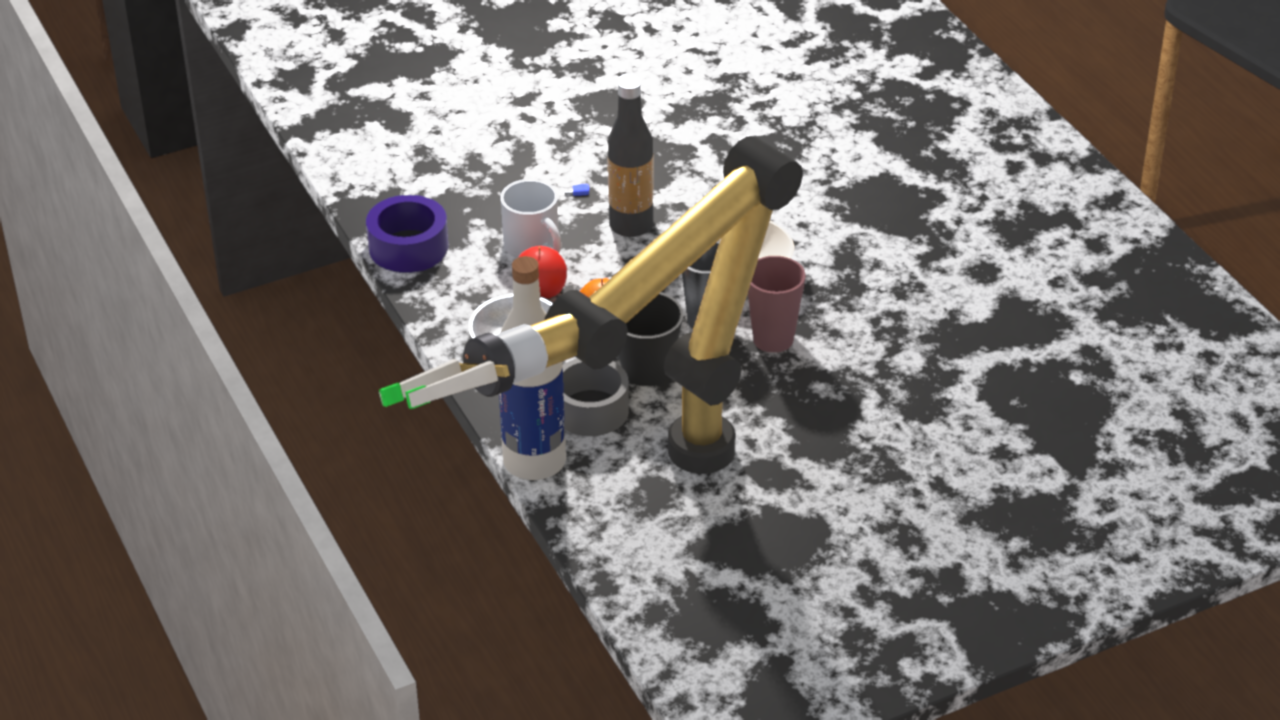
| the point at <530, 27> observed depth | 3.75 m |
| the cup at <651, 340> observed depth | 3.08 m |
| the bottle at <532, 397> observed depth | 2.94 m |
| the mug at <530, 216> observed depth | 3.29 m |
